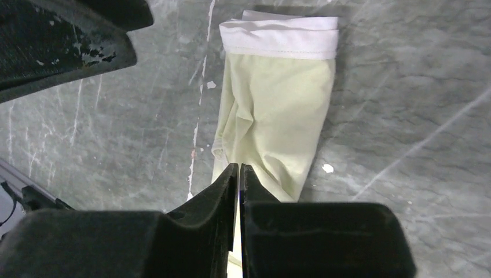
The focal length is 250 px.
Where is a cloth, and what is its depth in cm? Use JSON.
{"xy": [280, 46], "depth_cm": 15.0}
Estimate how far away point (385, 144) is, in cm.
16.0
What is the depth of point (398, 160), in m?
0.159
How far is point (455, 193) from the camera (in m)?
0.150
